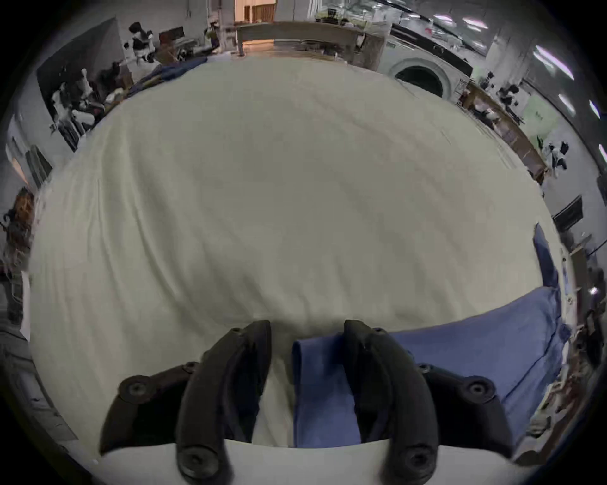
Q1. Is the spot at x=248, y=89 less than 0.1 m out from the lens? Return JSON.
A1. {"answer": false}

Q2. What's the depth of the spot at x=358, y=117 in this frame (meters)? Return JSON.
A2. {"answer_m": 0.194}

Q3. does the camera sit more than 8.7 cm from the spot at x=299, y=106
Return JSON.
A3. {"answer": true}

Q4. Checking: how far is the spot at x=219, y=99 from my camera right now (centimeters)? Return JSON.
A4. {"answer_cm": 19.8}

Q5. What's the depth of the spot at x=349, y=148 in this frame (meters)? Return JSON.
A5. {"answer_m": 0.164}

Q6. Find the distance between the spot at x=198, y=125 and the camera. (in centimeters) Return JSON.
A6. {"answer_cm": 16.5}

